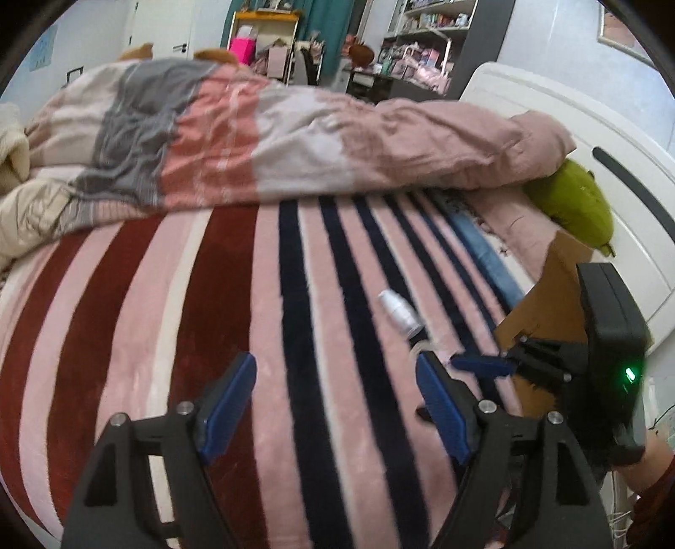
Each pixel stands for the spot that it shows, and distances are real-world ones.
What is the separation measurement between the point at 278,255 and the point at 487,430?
0.304 m

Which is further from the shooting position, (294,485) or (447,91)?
(447,91)

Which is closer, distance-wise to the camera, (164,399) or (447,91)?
(164,399)

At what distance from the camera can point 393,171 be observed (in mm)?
437

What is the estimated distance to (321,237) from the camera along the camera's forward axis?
0.375 m

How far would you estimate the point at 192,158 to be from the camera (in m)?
0.323

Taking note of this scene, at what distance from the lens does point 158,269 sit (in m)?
0.260

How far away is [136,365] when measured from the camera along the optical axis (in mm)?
181

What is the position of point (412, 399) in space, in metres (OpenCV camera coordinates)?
(0.076, 0.113, 0.232)

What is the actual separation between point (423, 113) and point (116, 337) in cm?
66.1

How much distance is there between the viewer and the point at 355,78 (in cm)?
155.4

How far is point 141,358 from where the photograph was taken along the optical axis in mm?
187

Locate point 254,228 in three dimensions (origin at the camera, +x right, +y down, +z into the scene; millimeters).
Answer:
(-118, -83, 354)

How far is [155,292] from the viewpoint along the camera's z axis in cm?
23.9

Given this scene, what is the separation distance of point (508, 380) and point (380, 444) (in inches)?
7.80

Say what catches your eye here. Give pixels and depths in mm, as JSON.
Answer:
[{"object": "striped blanket", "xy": [236, 295], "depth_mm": 268}]

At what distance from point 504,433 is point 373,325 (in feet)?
0.754

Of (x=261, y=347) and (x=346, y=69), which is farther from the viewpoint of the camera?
(x=346, y=69)
